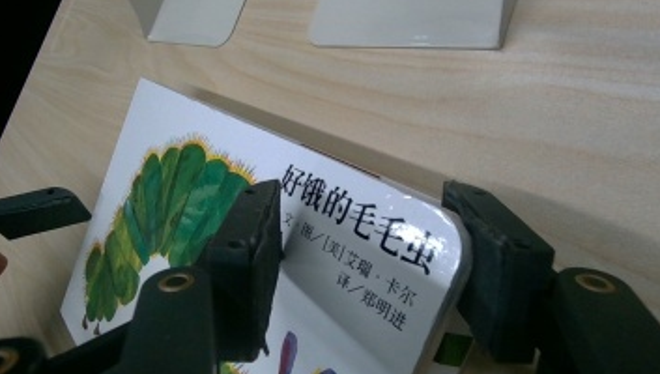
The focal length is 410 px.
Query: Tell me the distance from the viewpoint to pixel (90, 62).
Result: Approx. 30.5 centimetres
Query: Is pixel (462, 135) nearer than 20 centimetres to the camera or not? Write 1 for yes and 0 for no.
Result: 1
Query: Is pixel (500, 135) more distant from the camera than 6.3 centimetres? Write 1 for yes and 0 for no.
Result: 1
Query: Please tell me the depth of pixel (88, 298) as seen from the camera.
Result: Approx. 20.0 centimetres
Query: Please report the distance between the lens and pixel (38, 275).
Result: Approx. 26.7 centimetres
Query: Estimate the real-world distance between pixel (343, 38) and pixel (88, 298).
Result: Approx. 17.4 centimetres
